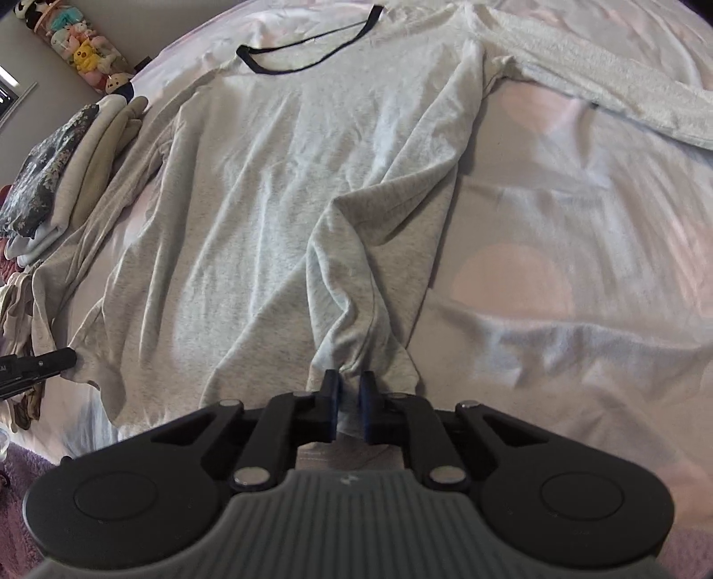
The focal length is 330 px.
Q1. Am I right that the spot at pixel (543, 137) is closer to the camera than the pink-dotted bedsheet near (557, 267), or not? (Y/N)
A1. N.

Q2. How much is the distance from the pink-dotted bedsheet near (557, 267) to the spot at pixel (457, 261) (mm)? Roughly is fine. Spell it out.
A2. Fifty-eight millimetres.

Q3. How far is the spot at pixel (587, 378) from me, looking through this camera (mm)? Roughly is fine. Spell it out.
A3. One hundred thirty-three millimetres.

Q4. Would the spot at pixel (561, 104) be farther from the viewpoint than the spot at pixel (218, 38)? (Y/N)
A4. N.

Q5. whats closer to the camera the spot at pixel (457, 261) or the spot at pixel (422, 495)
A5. The spot at pixel (422, 495).

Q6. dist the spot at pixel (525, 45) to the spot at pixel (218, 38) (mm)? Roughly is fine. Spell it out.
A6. Six hundred fifty-eight millimetres.

